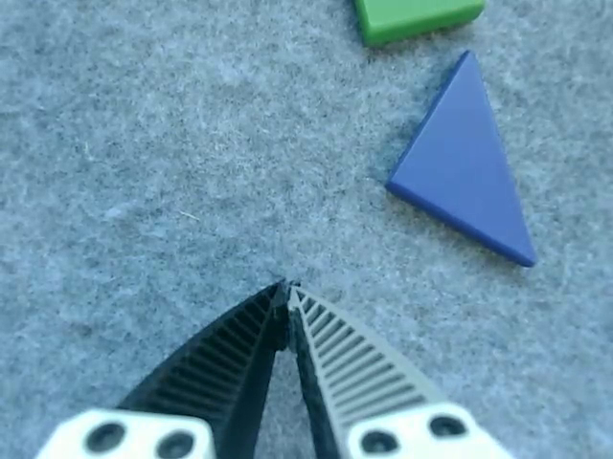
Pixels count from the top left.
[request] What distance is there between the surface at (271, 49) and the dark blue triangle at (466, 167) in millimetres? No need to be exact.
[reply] 70 millimeters
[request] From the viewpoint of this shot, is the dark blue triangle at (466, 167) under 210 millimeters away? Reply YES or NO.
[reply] YES
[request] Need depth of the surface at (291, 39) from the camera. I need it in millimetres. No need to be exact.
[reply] 136 millimeters
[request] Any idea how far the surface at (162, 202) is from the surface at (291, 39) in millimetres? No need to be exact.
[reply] 65 millimeters
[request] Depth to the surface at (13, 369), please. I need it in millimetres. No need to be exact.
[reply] 134 millimeters
